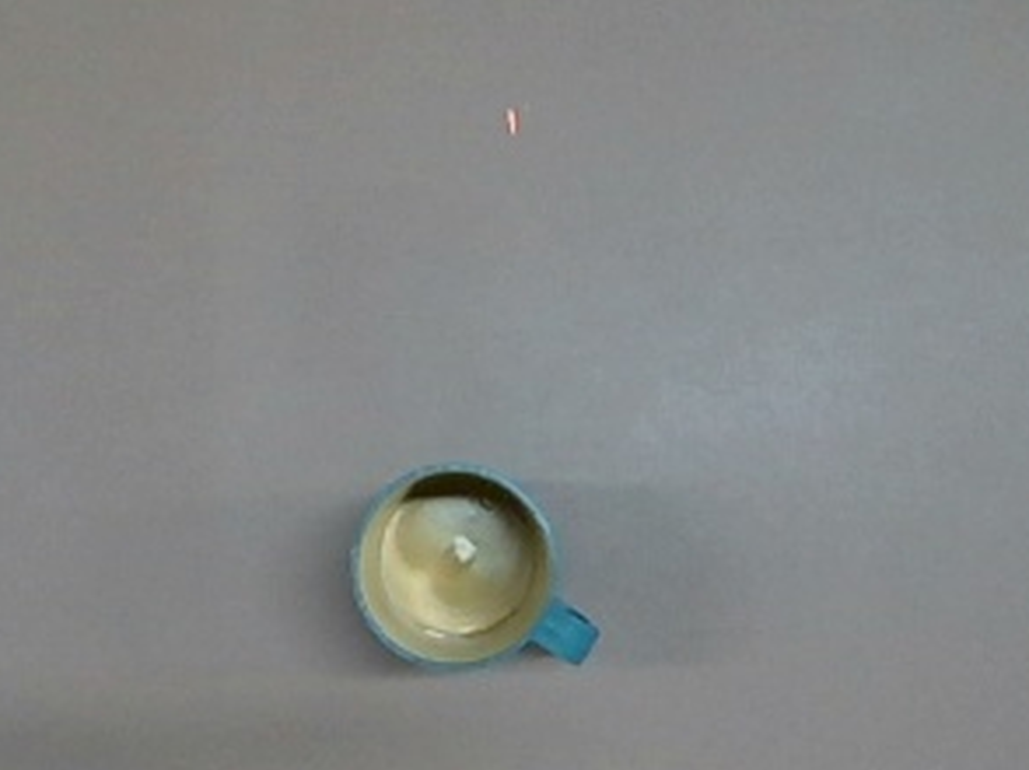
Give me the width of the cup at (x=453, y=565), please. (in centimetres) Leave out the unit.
9.2

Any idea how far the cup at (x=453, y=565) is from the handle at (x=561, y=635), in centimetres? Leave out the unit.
6.2

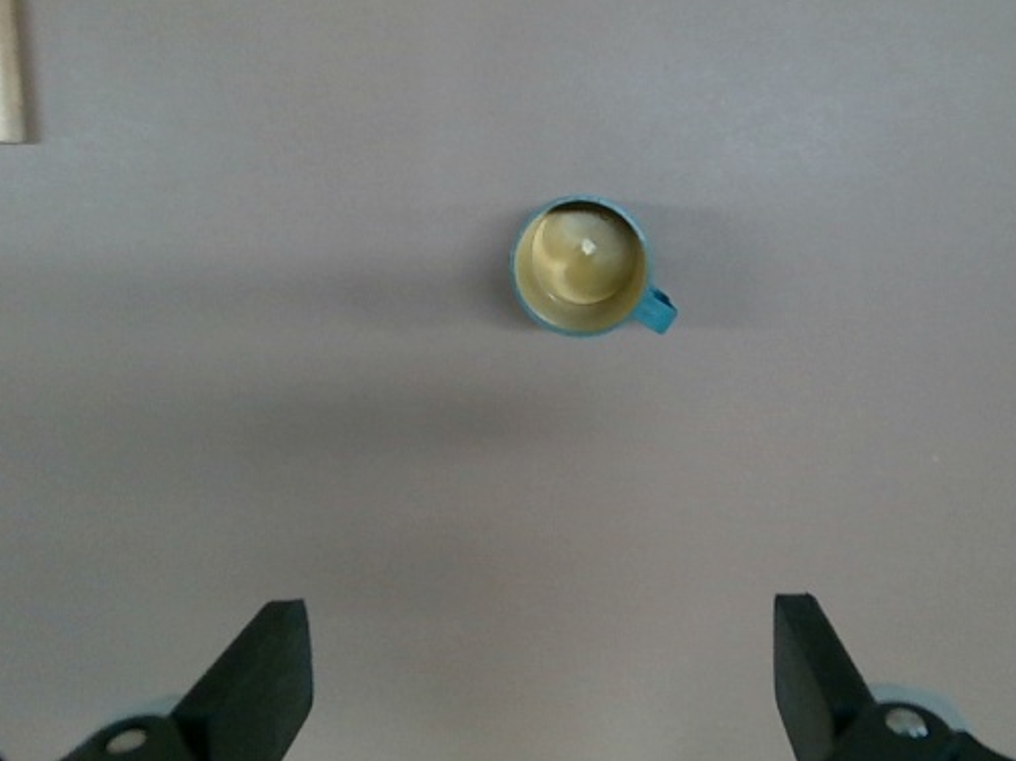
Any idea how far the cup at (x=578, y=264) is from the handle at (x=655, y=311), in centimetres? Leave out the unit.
6.5

